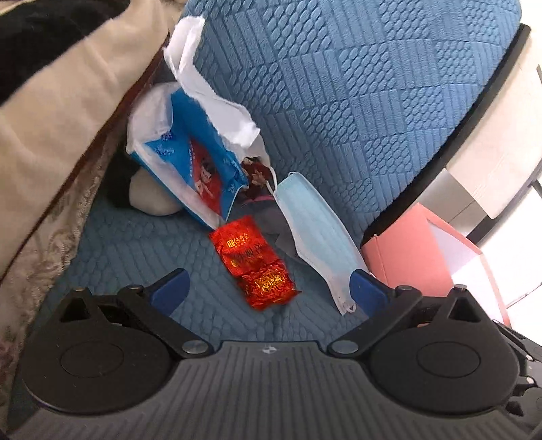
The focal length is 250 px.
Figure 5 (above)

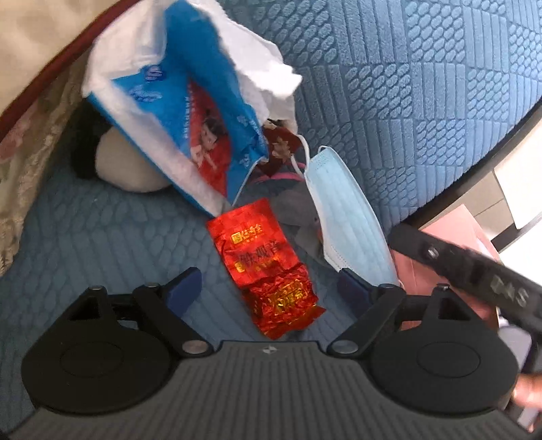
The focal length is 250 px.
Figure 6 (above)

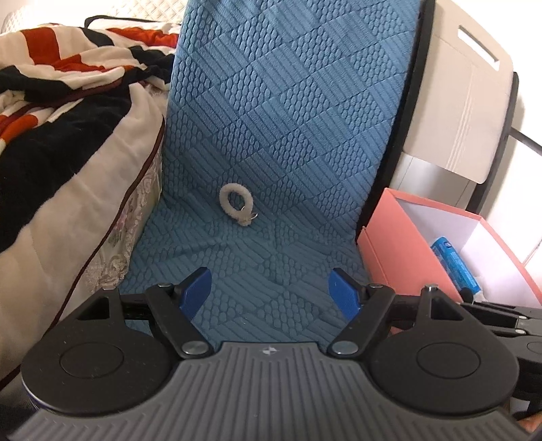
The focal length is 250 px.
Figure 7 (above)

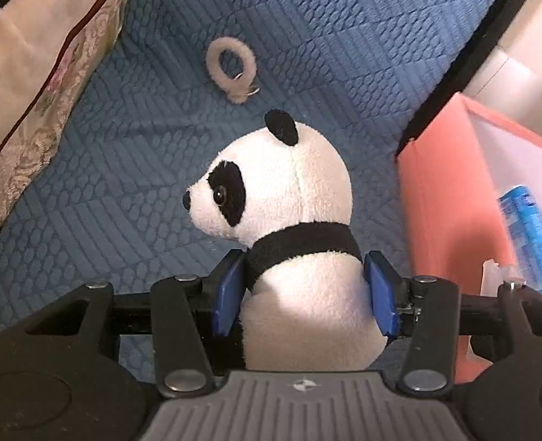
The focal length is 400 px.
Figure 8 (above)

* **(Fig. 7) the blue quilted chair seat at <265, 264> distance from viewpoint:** 358mm
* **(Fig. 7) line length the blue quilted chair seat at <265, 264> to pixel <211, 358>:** 303mm
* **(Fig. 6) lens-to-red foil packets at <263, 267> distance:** 185mm
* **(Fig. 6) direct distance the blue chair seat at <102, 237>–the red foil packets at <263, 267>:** 116mm
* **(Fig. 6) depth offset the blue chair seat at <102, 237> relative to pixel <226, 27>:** 41mm
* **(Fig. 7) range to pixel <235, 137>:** 376mm
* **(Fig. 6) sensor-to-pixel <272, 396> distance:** 44mm
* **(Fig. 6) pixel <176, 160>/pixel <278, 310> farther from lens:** pixel <278, 310>
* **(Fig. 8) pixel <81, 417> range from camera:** 54mm
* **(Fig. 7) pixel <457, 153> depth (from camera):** 404mm
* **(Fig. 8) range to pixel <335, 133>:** 457mm
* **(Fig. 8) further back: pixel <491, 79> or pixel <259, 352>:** pixel <491, 79>
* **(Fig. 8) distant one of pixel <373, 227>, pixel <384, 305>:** pixel <373, 227>
